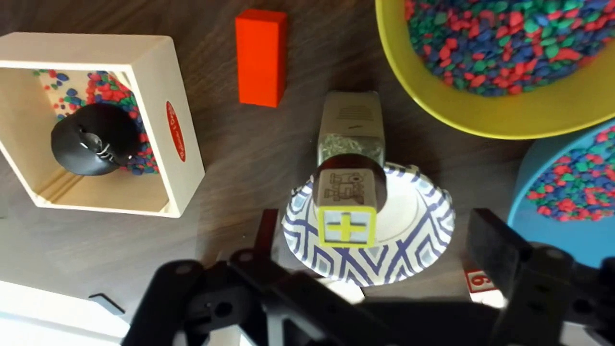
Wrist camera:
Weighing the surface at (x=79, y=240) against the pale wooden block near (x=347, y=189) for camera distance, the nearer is the pale wooden block near (x=347, y=189).
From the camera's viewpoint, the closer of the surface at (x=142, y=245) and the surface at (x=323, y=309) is the surface at (x=323, y=309).
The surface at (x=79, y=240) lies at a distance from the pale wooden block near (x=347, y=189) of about 16.0 inches.
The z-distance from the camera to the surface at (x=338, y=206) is 6.6 inches.
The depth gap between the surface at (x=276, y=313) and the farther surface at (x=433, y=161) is 8.4 inches.
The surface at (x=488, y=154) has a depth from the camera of 11.6 inches.
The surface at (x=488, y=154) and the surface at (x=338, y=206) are 7.5 inches apart.
